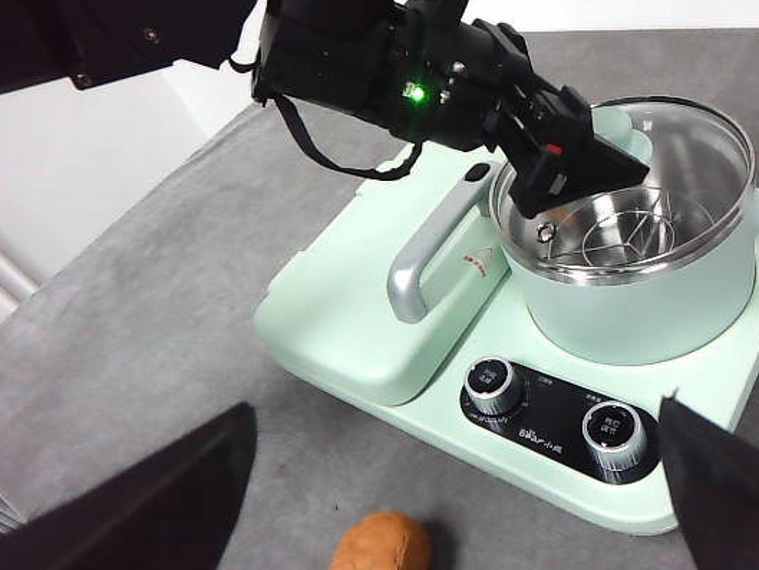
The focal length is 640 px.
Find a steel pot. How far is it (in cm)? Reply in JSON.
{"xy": [634, 274], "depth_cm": 34.3}
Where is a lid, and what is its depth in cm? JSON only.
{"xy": [708, 154], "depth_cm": 39.5}
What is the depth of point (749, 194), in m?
0.355
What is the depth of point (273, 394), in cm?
56.5
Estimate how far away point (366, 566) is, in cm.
38.2
